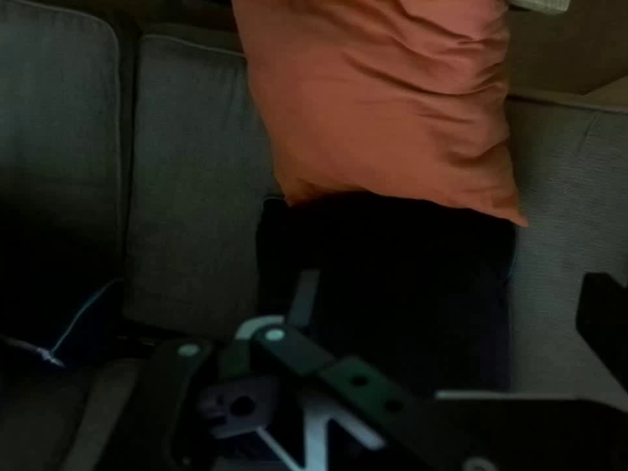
The camera depth at the dark pillow at x=394, y=295 is 67.7 centimeters.
Measured in 3D, the distance from the surface at x=475, y=281 to the orange pillow at x=387, y=104 is 28.6 centimeters.
In the depth comparison of the orange pillow at x=387, y=104 and the surface at x=167, y=111, the closer one is the orange pillow at x=387, y=104.
Seen from the camera, the surface at x=475, y=281 lies at a depth of 67.5 centimeters.
In the comparison between the surface at x=437, y=78 and the surface at x=86, y=34, the closer to the camera is the surface at x=437, y=78.
By my estimate, the surface at x=27, y=150 is 82.4 centimeters from the camera.
